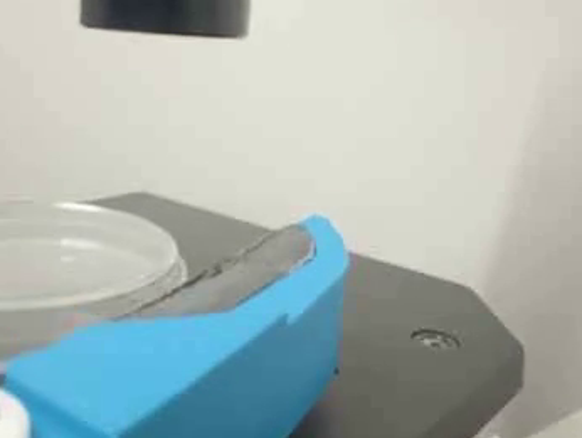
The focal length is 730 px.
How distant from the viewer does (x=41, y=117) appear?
0.545m

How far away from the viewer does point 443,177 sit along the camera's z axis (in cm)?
35.8

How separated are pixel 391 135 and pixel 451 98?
0.038 m

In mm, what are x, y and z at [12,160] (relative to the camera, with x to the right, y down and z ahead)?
(-225, -47, 578)

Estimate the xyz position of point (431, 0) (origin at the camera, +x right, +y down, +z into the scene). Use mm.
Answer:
(66, -102, 342)

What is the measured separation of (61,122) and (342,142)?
25.0cm

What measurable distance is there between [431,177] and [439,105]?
0.036 meters

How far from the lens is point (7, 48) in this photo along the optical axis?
54.5cm

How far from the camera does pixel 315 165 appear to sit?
15.99 inches

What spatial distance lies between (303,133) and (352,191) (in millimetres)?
44

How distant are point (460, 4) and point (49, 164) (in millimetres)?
352

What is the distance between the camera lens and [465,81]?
34.2 centimetres

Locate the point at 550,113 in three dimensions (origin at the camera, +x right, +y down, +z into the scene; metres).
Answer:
(0.111, -0.046, 0.321)

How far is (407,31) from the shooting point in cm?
35.3

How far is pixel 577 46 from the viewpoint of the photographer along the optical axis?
30.8cm

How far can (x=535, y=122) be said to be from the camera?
0.326 m

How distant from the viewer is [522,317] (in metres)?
0.347
